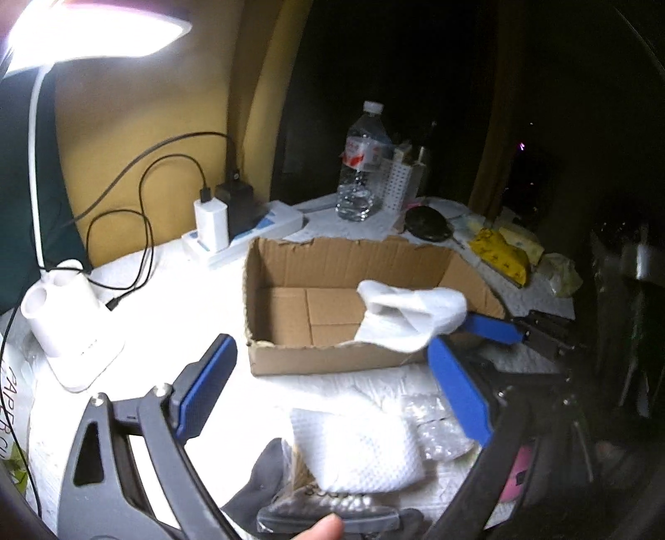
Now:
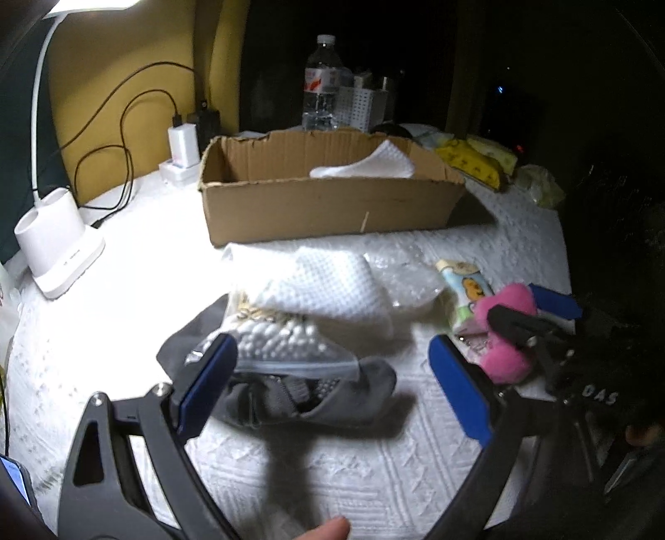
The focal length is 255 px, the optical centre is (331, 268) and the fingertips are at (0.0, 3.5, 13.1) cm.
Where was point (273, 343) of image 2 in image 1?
[336, 511]
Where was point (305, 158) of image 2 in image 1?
[348, 265]
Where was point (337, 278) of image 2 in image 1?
[387, 449]
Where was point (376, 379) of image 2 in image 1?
[409, 522]
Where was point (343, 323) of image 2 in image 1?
[392, 491]
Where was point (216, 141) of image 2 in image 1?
[253, 242]
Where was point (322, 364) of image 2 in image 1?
[371, 518]
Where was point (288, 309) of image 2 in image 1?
[352, 492]
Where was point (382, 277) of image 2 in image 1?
[422, 438]
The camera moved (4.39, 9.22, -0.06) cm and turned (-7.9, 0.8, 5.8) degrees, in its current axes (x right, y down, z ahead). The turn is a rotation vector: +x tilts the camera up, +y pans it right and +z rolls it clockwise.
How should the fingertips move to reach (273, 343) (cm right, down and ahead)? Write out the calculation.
Match in image 1: (336, 511)
Lens distortion: too large to triangulate
Estimated depth ~ 11.9 cm
Right of the camera ~ -2.8 cm
Down from the camera ~ 3.7 cm
Offset = (right, down, depth) - fingertips = (-2.8, 3.7, 11.9) - (0.0, 3.5, 13.1) = (-2.8, 0.2, -1.2) cm
Between the fingers? maybe
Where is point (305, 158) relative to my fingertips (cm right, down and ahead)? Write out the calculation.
Match in image 1: (348, 265)
Lens distortion: too large to triangulate
Estimated depth ~ 29.2 cm
Right of the camera ~ -3.1 cm
Down from the camera ~ -13.6 cm
Offset = (right, down, depth) - fingertips = (-3.1, -13.6, 29.2) - (0.0, 3.5, 13.1) = (-3.1, -17.1, 16.1) cm
Between the fingers? no
